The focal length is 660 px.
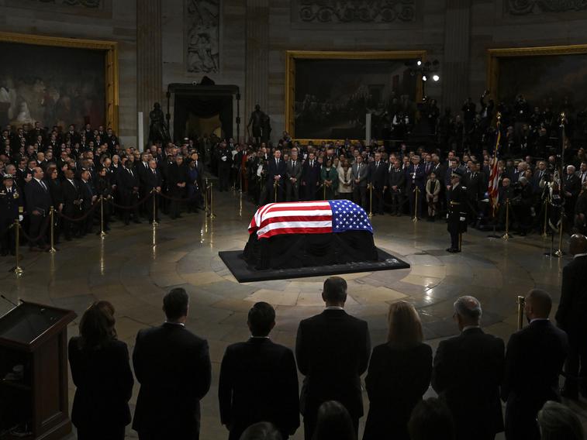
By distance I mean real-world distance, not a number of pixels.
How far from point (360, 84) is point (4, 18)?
517 inches

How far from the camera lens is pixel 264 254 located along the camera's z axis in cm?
1147

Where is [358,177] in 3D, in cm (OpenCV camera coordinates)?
(179, -116, 1808)

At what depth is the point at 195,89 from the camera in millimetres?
25972

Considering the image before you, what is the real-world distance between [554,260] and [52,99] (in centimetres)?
1854

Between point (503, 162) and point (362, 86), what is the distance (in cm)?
1024

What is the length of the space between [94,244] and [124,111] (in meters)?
13.1

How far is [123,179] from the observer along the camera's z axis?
16195 mm

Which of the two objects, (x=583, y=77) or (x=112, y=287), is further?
(x=583, y=77)

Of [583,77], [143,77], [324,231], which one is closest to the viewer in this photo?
[324,231]

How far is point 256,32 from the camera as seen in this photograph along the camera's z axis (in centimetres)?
2693

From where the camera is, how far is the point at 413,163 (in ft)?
57.9

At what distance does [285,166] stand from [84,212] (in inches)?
234

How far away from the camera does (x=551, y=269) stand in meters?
11.9

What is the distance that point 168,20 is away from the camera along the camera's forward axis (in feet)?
87.3

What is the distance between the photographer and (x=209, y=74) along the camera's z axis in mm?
27209

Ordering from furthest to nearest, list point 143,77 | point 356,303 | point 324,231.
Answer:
point 143,77 → point 324,231 → point 356,303

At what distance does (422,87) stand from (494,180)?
11846 mm

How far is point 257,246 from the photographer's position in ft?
38.6

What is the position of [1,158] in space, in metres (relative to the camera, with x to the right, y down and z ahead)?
(-6.86, -1.45, 15.73)

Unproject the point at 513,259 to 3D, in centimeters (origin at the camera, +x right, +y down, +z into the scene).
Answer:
(428, 78, 1269)

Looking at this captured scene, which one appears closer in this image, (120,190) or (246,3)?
(120,190)
